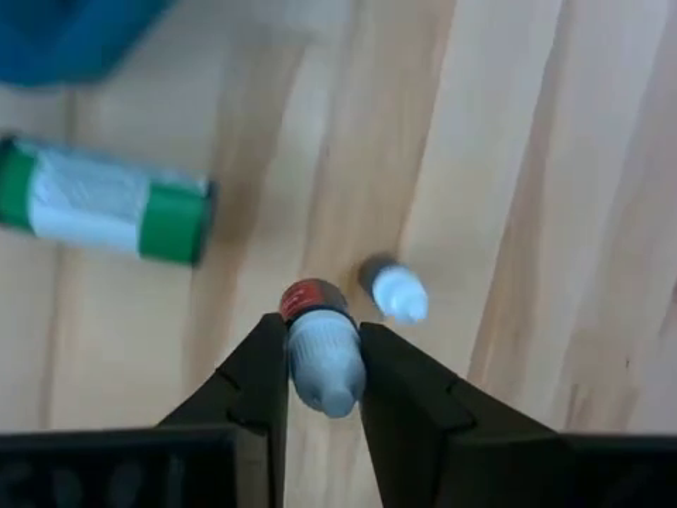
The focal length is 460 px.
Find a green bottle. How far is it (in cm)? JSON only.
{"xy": [62, 201], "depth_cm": 15.0}
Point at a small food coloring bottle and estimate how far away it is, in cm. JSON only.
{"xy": [322, 363], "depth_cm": 8.7}
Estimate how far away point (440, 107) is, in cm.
18.8
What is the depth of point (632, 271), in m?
0.211
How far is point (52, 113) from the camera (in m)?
0.176
